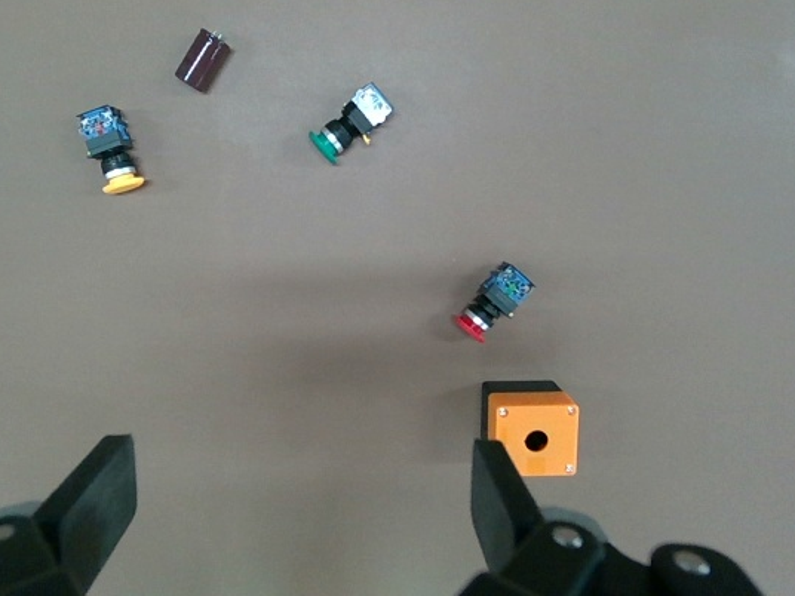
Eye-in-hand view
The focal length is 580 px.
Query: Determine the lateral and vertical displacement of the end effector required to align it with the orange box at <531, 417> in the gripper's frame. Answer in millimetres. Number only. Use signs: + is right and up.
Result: [188, -146]
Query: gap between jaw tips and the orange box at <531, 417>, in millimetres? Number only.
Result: 428
